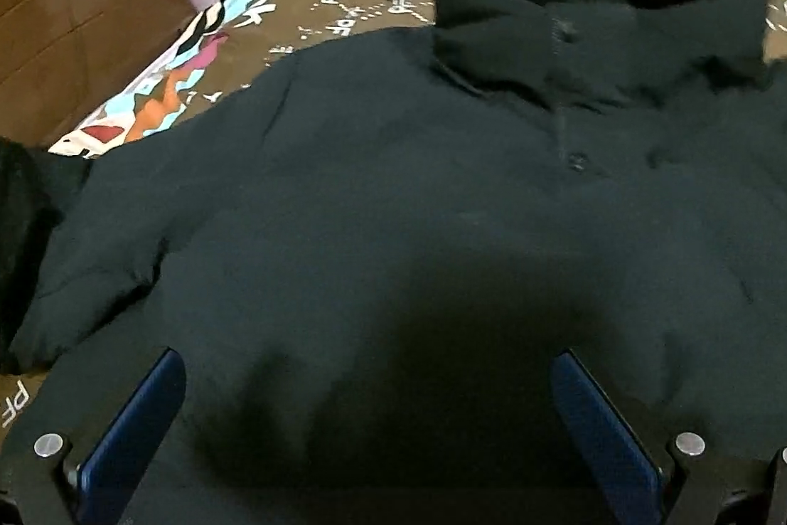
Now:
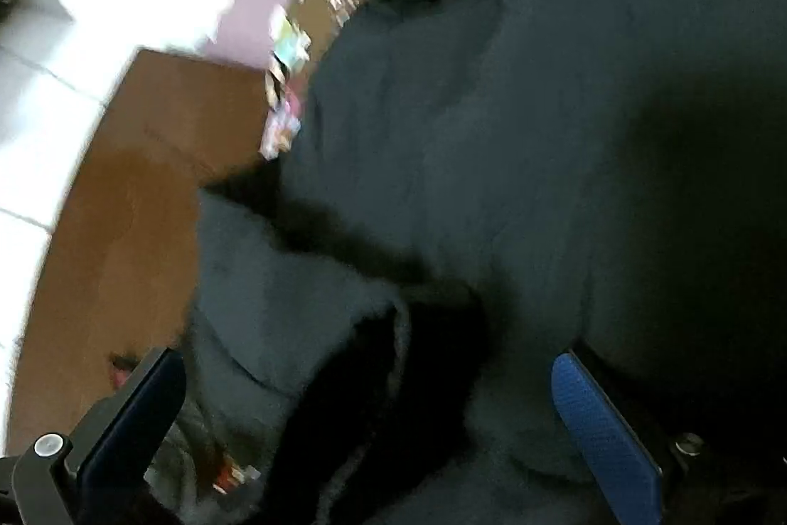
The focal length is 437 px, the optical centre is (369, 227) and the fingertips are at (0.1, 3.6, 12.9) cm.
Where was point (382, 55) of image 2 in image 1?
[404, 92]
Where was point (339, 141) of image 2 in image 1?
[298, 146]
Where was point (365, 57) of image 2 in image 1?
[382, 84]
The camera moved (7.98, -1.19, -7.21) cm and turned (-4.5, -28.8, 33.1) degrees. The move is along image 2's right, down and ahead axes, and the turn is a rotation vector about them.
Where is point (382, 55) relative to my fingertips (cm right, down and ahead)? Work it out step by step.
In image 1: (404, 92)
Lens distortion: small
Without the rotation = (404, 92) rotated by (4.5, 28.8, -33.1) degrees = (533, -32)
Shift in x = 533 - 382 = 151 px
Pixels from centre = 533 - 369 = 164 px
Depth = (focal length · move right - pixels from centre · move ahead) / shift = (437 · 7.98 - 164 · (-7.21)) / 151 = (3487.26 - (-1182.44)) / 151 = 4669.7 / 151 = 30.9 cm
Right of the camera ≈ 1.0 cm
Down from the camera ≈ -12.8 cm
From the fingertips = (right, down, depth) - fingertips = (1.0, -12.8, 30.9) - (0.1, 3.6, 12.9) = (0.9, -16.4, 18.0) cm
Between the fingers? no
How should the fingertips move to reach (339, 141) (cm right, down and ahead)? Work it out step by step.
In image 1: (298, 146)
Lens distortion: small
Without the rotation = (298, 146) rotated by (4.5, 28.8, -33.1) degrees = (466, 99)
Shift in x = 466 - 339 = 127 px
Pixels from centre = 466 - 369 = 97 px
Depth = (focal length · move right - pixels from centre · move ahead) / shift = (437 · 7.98 - 97 · (-7.21)) / 127 = (3487.26 - (-699.37)) / 127 = 4186.63 / 127 = 33.0 cm
Right of the camera = (x - centre x) · depth / focal length = (339 - 369) · 33.0 / 437 = -2.3 cm
Down from the camera = (y - centre y) · depth / focal length = (141 - 227) · 33.0 / 437 = -6.5 cm
From the fingertips = (right, down, depth) - fingertips = (-2.3, -6.5, 33.0) - (0.1, 3.6, 12.9) = (-2.4, -10.1, 20.1) cm
Between the fingers? no
